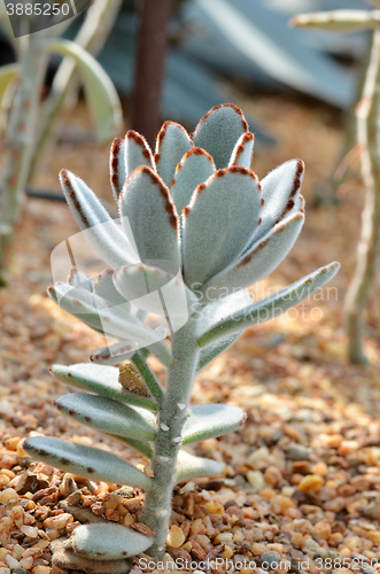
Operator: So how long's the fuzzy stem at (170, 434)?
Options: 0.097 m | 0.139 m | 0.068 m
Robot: 0.097 m
